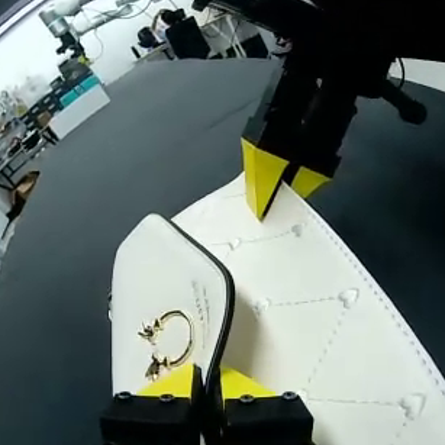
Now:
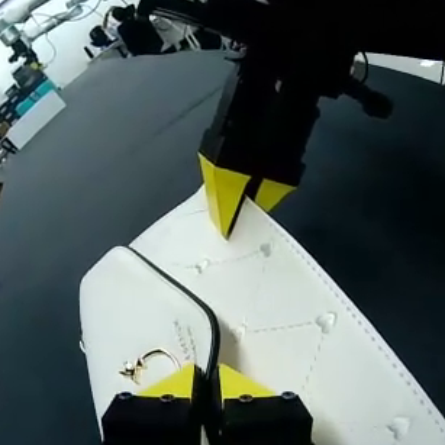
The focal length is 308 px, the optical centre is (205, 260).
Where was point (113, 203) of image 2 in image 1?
[152, 193]
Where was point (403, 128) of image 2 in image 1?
[438, 141]
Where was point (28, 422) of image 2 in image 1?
[39, 394]
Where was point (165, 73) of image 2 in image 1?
[212, 75]
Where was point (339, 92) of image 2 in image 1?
[376, 95]
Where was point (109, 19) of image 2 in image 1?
[158, 21]
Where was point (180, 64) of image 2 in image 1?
[226, 68]
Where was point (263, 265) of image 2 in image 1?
[292, 245]
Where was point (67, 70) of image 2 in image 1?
[113, 67]
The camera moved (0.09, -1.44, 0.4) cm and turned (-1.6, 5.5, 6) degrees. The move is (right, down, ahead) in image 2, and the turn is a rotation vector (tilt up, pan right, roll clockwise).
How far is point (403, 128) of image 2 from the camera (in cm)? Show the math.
Match in image 1: (438, 141)
Lens distortion: too large to triangulate
Depth ≈ 20.1 cm
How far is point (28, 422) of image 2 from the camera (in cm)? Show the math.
Match in image 1: (39, 394)
Lens distortion: too large to triangulate
Depth ≈ 22.0 cm
